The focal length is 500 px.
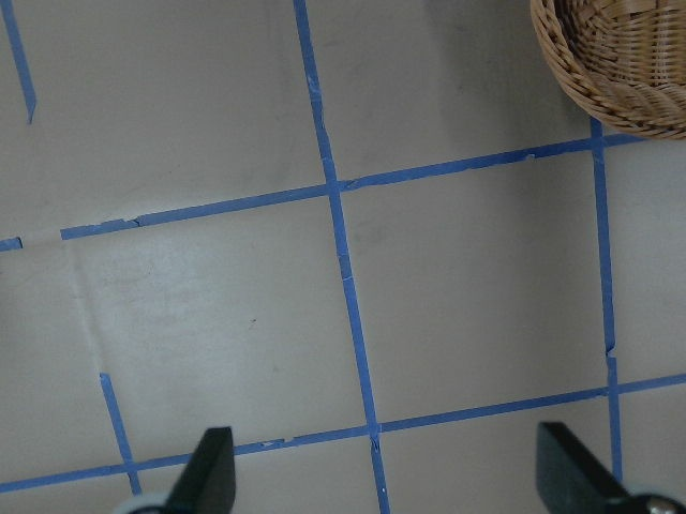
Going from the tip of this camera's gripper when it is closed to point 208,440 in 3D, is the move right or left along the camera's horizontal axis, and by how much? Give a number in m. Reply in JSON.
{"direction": "left", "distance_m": 0.049}

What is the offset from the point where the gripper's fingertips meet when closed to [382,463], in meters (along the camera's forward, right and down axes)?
(0.342, 0.025, 0.150)

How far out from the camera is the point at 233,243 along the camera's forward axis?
454mm

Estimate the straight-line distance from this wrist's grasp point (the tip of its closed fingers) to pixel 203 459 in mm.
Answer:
59

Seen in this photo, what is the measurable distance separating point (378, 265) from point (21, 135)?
0.334 meters

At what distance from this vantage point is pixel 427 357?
47.9cm

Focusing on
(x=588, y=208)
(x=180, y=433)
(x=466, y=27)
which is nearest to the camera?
(x=466, y=27)

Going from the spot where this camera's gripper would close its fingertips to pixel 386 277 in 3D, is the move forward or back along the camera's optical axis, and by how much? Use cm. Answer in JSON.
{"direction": "forward", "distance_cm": 30.2}

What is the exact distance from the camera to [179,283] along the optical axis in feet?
1.512

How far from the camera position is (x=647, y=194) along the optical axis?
0.449 metres

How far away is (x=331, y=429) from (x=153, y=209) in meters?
0.270

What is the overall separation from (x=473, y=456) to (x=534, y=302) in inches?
6.64

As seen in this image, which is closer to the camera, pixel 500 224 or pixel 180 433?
pixel 500 224

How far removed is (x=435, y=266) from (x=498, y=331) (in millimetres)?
89

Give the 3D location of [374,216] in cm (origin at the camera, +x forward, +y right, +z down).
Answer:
(45.0, 2.7, -3.6)

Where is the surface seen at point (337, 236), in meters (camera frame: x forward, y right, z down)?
(0.454, -0.007, -0.019)

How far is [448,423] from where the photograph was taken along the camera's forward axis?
493mm

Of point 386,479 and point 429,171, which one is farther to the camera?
point 386,479

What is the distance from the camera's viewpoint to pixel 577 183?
1.464 feet

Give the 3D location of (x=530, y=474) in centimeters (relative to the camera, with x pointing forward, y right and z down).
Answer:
(50.6, 18.8, 22.2)

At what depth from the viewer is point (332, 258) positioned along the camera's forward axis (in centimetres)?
45.8

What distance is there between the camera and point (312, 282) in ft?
1.515

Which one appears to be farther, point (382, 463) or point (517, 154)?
point (382, 463)

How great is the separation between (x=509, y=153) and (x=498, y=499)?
34.9cm

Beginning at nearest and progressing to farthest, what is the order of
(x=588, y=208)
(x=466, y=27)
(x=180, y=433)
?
(x=466, y=27) → (x=588, y=208) → (x=180, y=433)

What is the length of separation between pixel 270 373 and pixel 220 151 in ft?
0.697

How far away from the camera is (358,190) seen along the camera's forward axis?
44.5 cm
